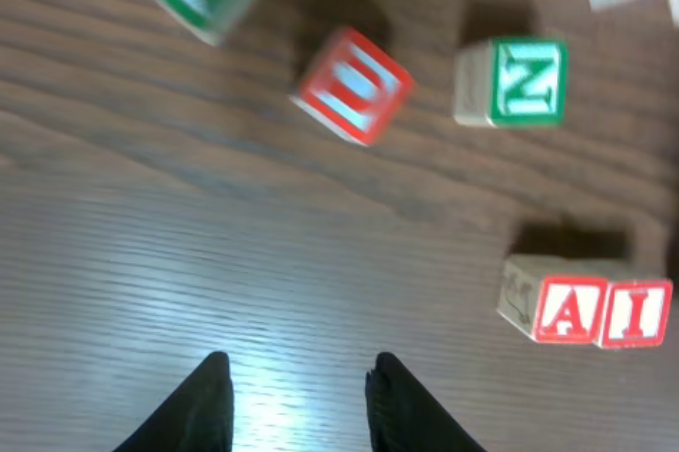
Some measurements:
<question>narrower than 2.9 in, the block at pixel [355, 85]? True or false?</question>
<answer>true</answer>
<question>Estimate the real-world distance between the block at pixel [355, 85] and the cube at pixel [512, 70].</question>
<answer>2.3 in</answer>
